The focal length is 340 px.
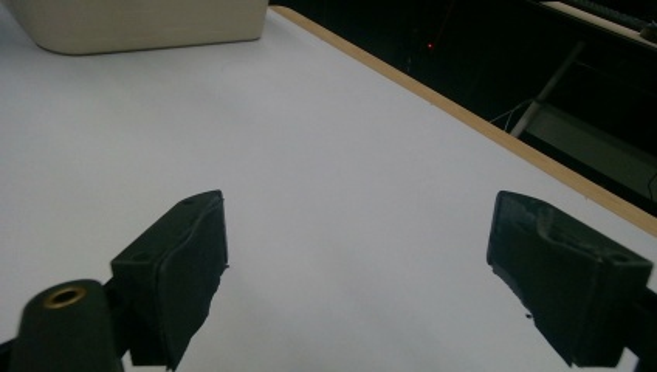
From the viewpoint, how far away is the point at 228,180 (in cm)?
24.1

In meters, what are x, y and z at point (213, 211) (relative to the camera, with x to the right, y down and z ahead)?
(-0.029, 0.007, 0.086)

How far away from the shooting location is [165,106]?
288 mm

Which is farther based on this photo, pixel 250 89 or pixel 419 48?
pixel 419 48

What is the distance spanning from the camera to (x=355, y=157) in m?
0.302

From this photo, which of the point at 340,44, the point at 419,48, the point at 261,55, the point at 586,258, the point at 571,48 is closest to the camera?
the point at 586,258

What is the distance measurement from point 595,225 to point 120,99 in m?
0.444

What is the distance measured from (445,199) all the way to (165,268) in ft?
0.855

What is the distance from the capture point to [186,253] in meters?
0.071

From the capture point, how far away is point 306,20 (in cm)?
61.5

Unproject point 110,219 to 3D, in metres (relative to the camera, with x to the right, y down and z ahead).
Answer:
(-0.126, 0.019, 0.194)

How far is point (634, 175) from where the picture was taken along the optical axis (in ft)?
4.465

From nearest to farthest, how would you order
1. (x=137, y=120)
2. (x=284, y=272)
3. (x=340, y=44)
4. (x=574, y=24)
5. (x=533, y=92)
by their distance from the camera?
(x=284, y=272), (x=137, y=120), (x=340, y=44), (x=574, y=24), (x=533, y=92)

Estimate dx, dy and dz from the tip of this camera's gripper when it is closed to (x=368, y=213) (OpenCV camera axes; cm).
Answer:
(2.1, 1.4, 13.9)

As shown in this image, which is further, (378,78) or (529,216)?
(378,78)

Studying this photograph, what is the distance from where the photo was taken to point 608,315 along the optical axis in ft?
0.208

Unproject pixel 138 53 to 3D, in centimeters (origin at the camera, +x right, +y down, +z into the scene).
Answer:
(-19.4, -13.6, 34.3)

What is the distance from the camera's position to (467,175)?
1.065ft

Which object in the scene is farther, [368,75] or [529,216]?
[368,75]

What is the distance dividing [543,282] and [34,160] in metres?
0.274

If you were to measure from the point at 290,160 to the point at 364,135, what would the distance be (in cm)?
9.3

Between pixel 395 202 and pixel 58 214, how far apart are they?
0.222 meters

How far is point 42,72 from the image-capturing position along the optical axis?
281mm

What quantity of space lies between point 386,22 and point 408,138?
54.18 inches

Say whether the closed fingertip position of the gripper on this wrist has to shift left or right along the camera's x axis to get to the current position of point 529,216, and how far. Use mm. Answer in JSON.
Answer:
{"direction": "right", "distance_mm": 39}

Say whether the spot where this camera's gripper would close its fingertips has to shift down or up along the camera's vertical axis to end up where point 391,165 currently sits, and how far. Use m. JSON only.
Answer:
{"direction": "up", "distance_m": 0.025}

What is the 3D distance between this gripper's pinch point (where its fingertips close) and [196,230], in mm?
53
